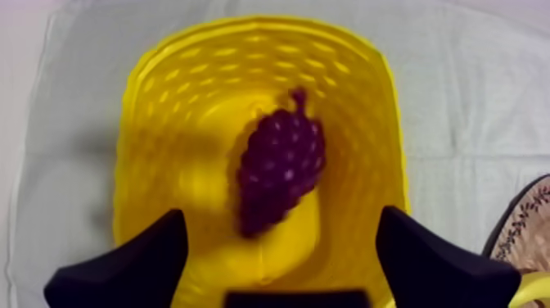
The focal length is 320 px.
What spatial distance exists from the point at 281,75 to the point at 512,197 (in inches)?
12.10

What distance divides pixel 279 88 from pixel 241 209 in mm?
124

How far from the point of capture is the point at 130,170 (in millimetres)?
204

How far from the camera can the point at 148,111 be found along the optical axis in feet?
0.78

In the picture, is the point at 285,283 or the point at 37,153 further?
the point at 37,153

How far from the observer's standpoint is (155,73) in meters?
0.23

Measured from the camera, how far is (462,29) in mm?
345

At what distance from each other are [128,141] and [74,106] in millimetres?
192

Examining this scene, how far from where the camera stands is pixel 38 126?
32.1 centimetres

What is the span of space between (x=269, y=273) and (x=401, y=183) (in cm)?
15.6

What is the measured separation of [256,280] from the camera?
0.28 metres

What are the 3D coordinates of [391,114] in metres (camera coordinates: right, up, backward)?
(0.081, 0.029, -0.208)

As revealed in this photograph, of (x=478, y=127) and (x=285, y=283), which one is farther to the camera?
(x=478, y=127)

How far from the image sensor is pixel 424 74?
13.04 inches

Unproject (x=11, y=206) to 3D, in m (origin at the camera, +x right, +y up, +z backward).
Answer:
(-0.335, -0.064, -0.296)

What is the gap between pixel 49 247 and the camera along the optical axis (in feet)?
0.95

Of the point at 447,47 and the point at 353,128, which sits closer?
the point at 353,128

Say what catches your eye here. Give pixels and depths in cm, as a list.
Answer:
- yellow basket [164,98]: 25.4 cm
